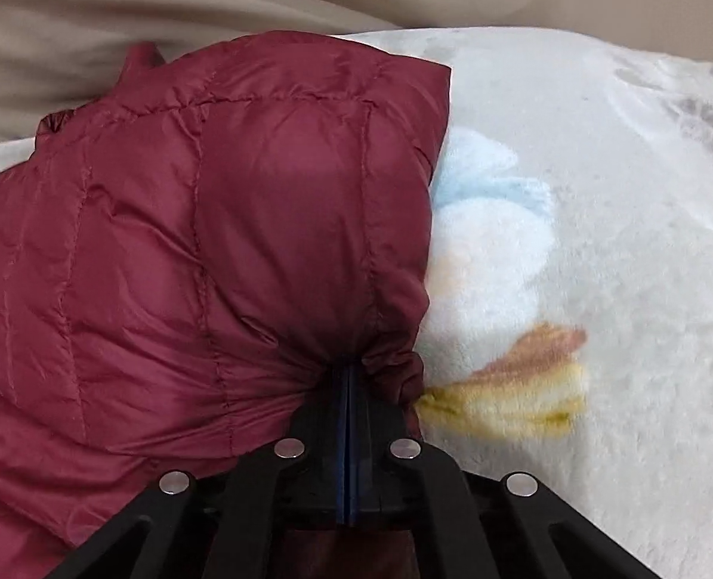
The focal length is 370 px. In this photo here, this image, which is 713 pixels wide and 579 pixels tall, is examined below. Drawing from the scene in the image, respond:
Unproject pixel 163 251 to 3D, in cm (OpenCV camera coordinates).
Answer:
(-6.0, -1.2, 10.3)

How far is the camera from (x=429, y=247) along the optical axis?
4.68 inches

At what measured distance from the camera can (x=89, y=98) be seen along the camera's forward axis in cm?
23.4

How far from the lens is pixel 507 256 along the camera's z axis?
0.371 feet

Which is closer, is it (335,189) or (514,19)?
(335,189)

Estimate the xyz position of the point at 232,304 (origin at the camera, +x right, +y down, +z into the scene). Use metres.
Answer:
(-0.036, 0.004, 0.103)

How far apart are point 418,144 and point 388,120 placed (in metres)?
0.013

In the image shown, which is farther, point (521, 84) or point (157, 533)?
point (521, 84)

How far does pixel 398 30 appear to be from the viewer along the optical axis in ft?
0.671

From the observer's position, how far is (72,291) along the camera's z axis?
0.102 m

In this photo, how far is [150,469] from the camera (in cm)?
9.5

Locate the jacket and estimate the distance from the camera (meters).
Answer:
(175, 242), 0.104 meters

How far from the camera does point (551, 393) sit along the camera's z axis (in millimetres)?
91

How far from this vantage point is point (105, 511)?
87 mm

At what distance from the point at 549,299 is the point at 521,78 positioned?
5.13 inches

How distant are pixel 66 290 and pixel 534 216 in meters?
0.171

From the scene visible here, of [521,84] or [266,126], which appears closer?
[266,126]

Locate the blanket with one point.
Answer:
(653,302)

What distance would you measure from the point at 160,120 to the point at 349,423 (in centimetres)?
12.1
